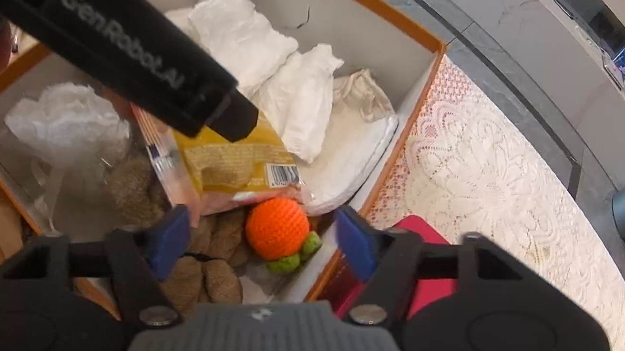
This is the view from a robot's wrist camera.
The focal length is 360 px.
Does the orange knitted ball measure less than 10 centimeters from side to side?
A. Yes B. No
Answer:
A
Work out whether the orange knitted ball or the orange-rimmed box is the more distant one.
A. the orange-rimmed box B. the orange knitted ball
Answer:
A
